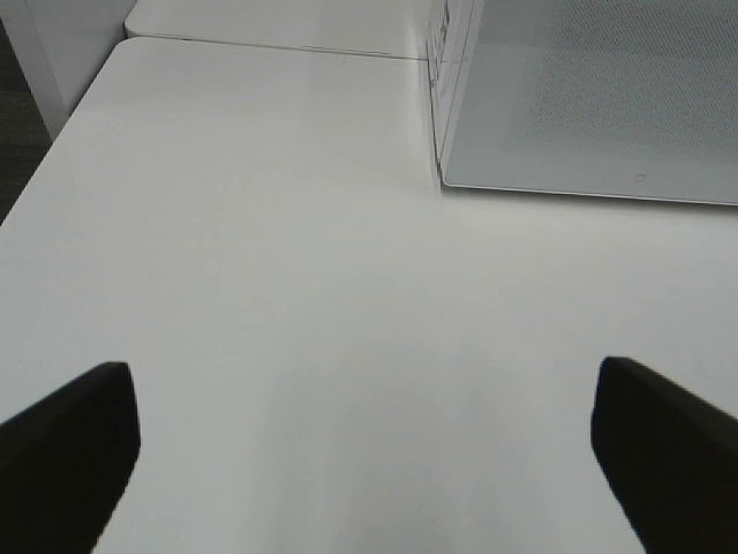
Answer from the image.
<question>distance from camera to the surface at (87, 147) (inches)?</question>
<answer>21.3 inches</answer>
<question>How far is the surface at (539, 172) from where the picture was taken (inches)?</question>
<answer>20.0 inches</answer>
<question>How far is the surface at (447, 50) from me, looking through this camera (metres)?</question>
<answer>0.517 metres</answer>
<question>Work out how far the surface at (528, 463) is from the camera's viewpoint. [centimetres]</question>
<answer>36.2 centimetres</answer>
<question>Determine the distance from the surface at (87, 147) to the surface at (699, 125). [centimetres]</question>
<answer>54.0 centimetres</answer>
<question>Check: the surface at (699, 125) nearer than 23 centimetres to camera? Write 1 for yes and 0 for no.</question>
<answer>0</answer>
